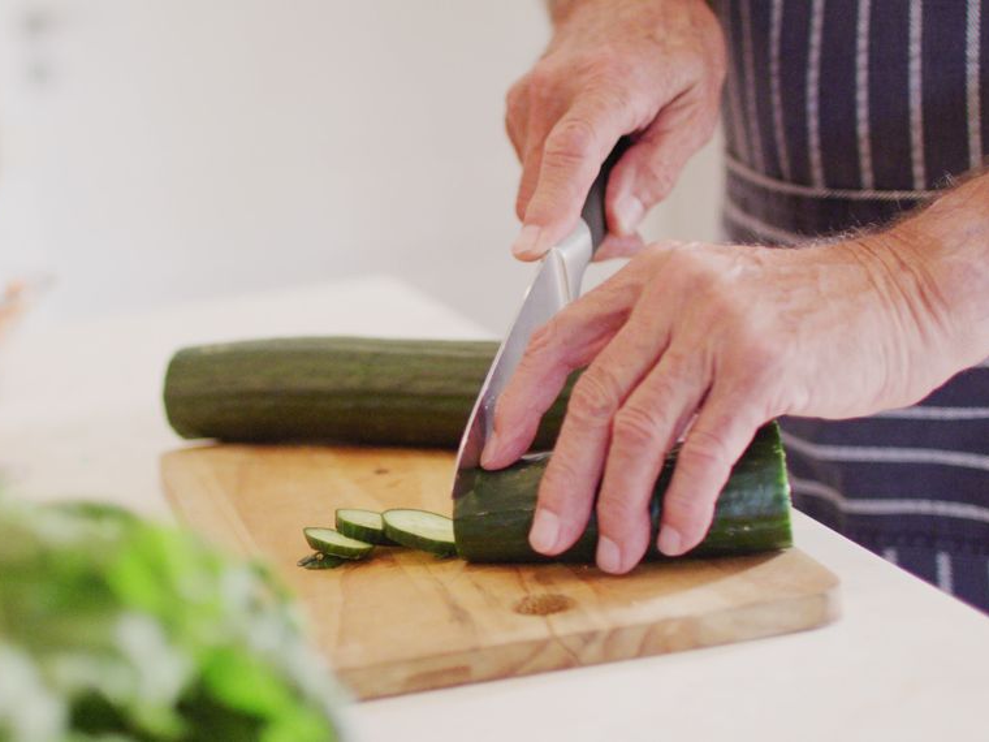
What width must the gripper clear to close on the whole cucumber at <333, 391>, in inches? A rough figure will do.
about 2 in

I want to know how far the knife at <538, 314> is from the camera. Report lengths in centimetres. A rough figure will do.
about 95 cm

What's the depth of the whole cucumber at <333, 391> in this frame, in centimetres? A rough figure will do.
about 107 cm

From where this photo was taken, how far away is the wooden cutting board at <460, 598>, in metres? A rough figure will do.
about 0.86 m

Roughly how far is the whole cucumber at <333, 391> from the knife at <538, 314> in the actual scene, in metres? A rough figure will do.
about 0.16 m

